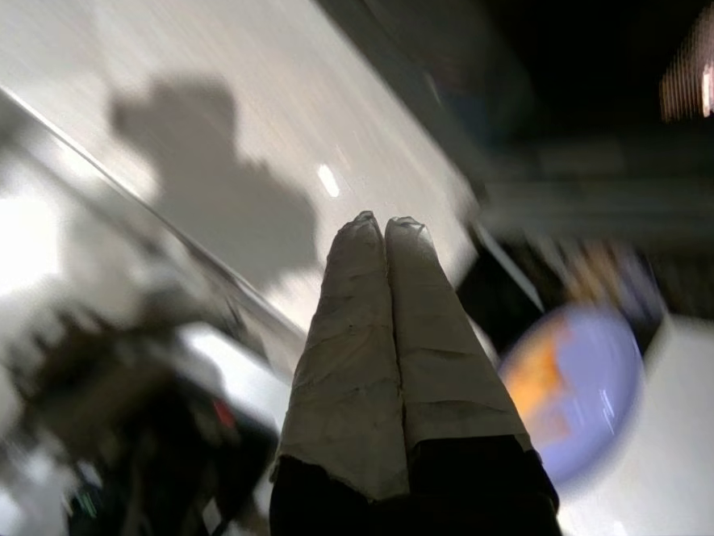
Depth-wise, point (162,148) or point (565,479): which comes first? point (162,148)
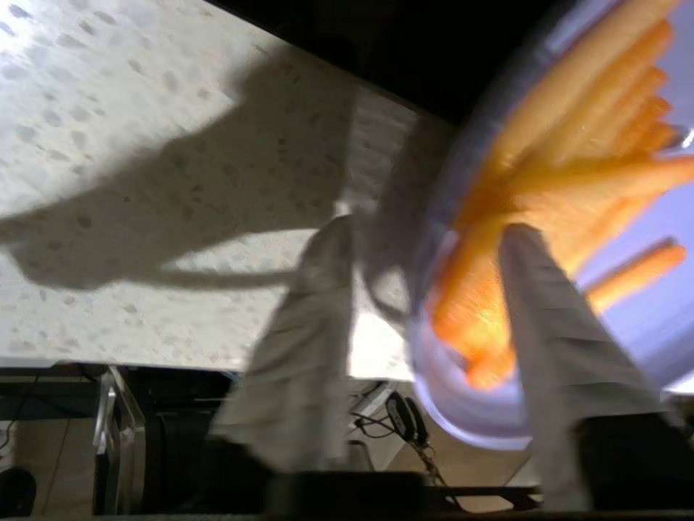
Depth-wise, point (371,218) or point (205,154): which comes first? point (205,154)
